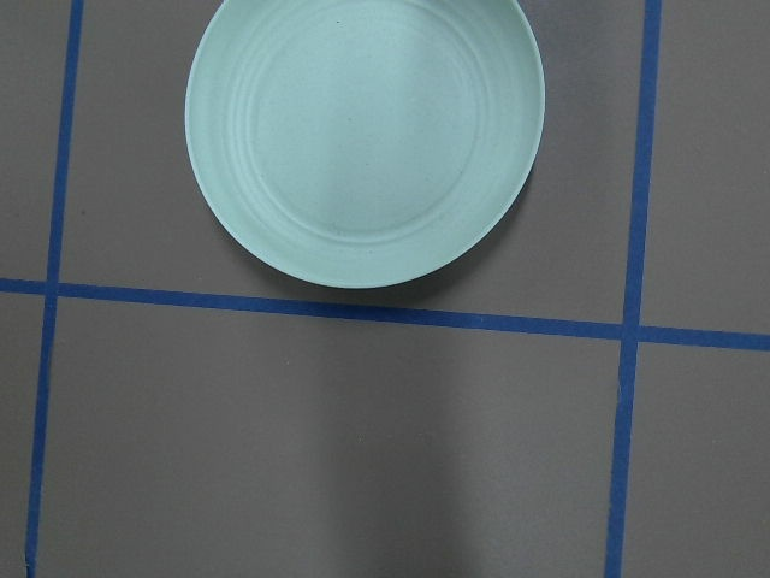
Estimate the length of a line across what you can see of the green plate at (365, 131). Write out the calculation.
Real size ~ 22.4 cm
Opposite edges: (188, 143), (538, 143)
Size in the image = 538 - 188 = 350 px
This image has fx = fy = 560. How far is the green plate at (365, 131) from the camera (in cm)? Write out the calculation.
Distance = focal length * real size / size in the image = 560 * 22.4 / 350 = 35.8 cm
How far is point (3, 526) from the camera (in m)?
0.41
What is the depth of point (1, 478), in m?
0.41
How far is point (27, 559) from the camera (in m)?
0.41
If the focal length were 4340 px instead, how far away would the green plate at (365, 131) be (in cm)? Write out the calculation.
Distance = focal length * real size / size in the image = 4340 * 22.4 / 350 = 277.8 cm
